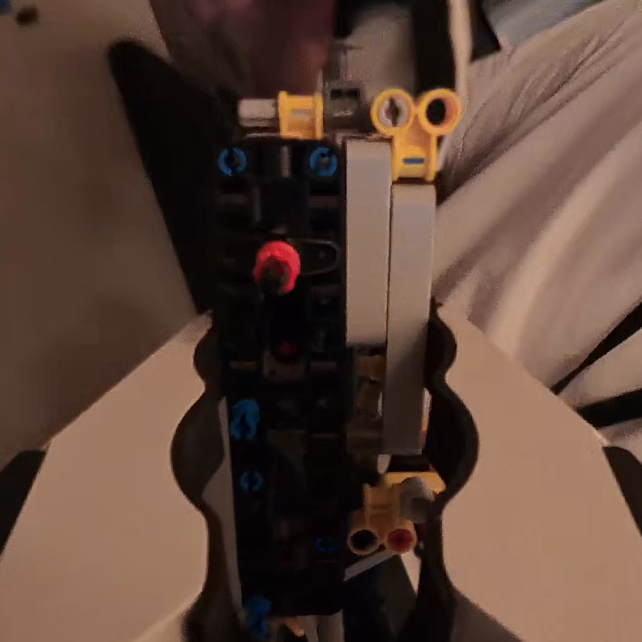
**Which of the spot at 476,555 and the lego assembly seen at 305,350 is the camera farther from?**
lego assembly seen at 305,350

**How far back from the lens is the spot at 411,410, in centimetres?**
12.9

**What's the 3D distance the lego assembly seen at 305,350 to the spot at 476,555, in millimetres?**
59

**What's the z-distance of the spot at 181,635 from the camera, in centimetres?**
6.7

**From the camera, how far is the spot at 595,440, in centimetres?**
9.3

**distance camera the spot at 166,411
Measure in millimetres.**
99

